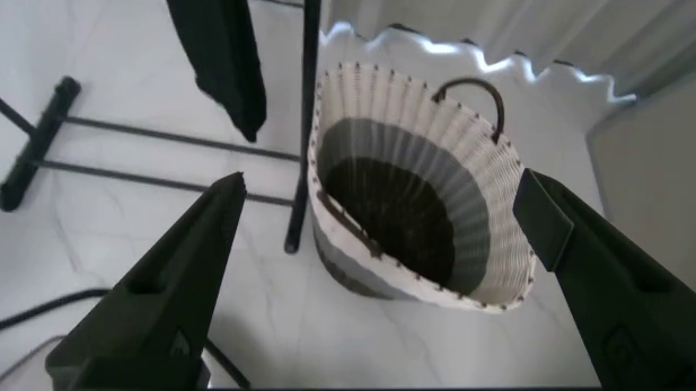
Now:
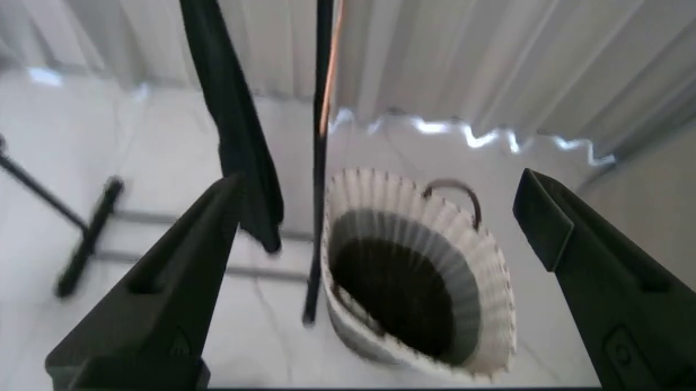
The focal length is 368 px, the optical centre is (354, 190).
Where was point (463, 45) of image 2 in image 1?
out of view
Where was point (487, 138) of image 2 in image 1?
[501, 64]
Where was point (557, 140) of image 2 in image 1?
[576, 72]
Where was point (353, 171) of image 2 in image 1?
[352, 67]
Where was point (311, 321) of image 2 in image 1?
[295, 248]
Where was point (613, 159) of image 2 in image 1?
[634, 97]
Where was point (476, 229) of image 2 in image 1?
[495, 141]
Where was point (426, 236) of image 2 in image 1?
[432, 154]
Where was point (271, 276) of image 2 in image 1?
[251, 196]
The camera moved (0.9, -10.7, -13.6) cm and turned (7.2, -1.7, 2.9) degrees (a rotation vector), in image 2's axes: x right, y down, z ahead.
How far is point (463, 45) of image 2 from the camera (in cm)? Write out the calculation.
In image 1: out of view, so can't triangulate
Depth ≈ 121.1 cm
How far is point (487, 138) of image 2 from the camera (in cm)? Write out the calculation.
In image 1: (501, 64)
Lens distortion: small
With the camera's turn undone = (501, 64) rotated by (-7.2, 1.7, -2.9) degrees = (503, 105)
Shift in y = 105 - 138 = -33 px
Pixels from centre = 105 - 190 = -85 px
Depth = (focal length × move down - pixels from centre × move ahead) / shift = (368 × (-10.7) - (-85) × (-13.6)) / (-33) = (-3937.6 - 1156) / (-33) = -5093.6 / (-33) = 154.4 cm
